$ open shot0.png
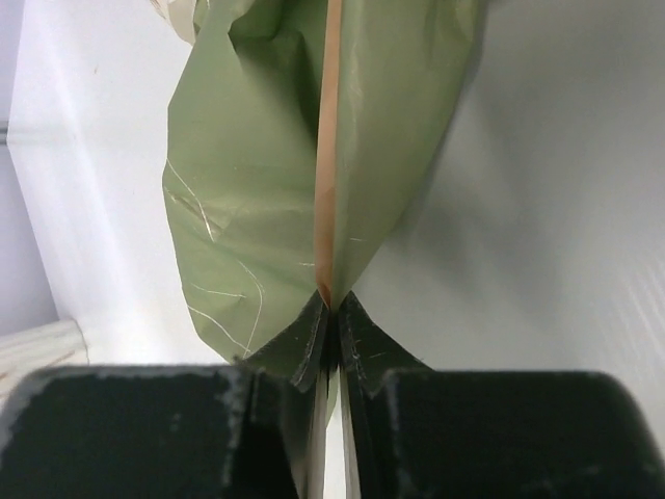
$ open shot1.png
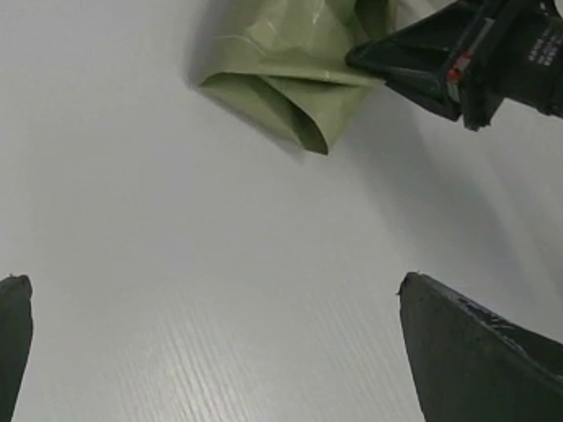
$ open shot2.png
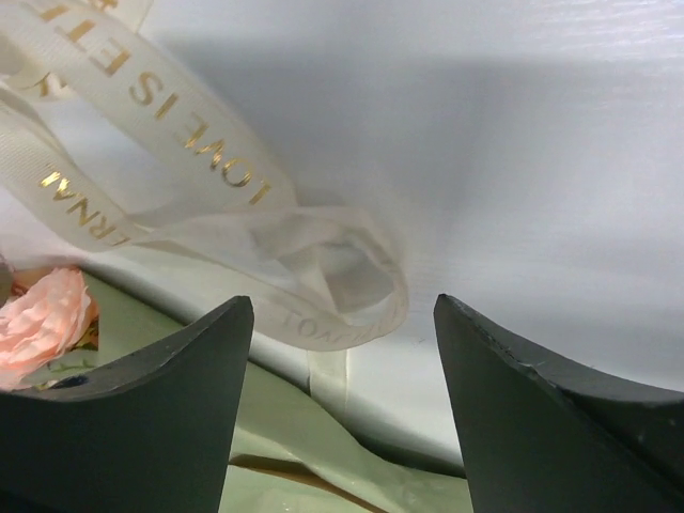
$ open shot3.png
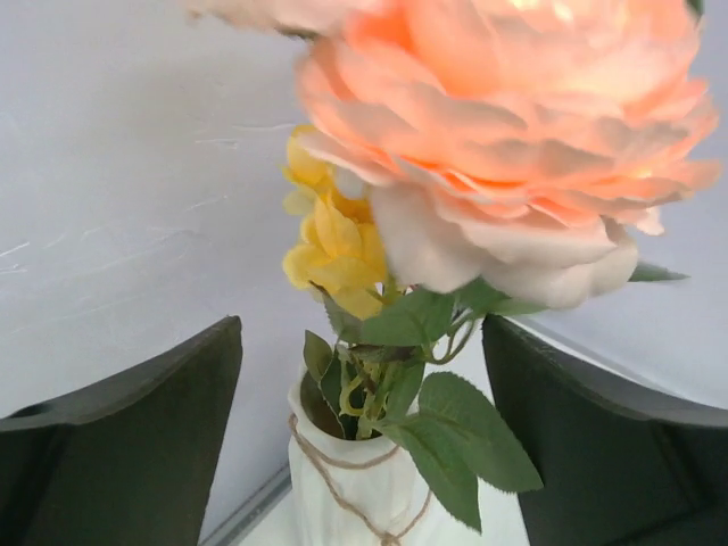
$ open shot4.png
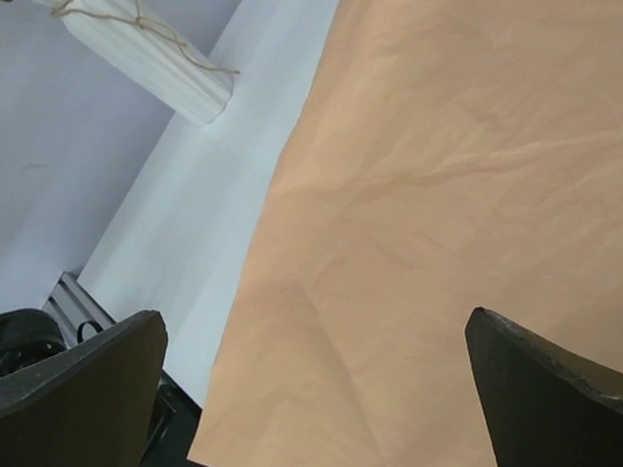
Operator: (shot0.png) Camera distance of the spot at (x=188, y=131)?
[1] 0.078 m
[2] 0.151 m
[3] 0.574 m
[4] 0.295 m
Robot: 2
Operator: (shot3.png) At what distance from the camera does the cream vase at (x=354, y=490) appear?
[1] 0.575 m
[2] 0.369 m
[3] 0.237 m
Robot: 3
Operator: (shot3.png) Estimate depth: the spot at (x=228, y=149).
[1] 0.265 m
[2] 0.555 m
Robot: 1
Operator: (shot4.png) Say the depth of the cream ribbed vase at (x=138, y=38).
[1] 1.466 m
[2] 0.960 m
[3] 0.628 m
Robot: 3
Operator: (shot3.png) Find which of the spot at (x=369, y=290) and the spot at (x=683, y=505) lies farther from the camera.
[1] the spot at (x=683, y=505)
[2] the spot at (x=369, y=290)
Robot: 2
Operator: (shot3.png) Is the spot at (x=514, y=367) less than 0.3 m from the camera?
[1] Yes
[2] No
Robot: 1
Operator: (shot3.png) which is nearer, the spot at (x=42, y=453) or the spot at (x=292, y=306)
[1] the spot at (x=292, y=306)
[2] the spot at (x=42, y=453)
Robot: 2
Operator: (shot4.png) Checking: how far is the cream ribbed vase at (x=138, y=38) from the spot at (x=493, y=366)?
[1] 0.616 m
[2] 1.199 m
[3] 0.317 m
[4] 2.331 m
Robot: 1
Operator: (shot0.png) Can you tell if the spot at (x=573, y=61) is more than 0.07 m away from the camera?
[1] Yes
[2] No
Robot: 1
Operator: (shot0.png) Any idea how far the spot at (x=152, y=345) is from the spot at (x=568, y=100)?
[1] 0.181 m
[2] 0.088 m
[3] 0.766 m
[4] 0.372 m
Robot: 4
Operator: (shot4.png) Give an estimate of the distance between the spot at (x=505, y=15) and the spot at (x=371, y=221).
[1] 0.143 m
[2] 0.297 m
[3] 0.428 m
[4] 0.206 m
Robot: 4
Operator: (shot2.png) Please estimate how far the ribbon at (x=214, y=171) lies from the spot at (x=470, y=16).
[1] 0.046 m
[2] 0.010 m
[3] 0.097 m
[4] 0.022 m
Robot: 3
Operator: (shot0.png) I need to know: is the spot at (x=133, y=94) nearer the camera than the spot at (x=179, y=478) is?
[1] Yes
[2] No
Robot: 2
